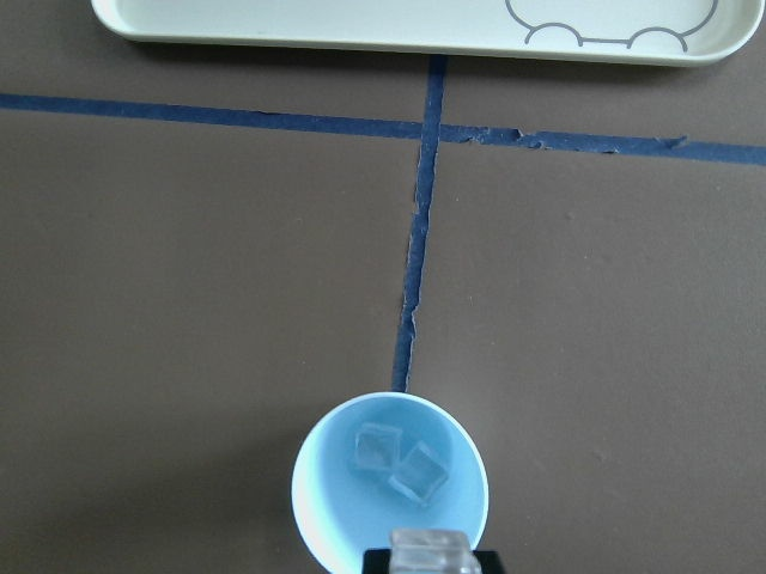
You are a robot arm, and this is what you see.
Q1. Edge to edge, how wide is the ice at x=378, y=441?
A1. Approximately 2.3 cm

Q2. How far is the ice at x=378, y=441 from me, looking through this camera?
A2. Approximately 29.1 cm

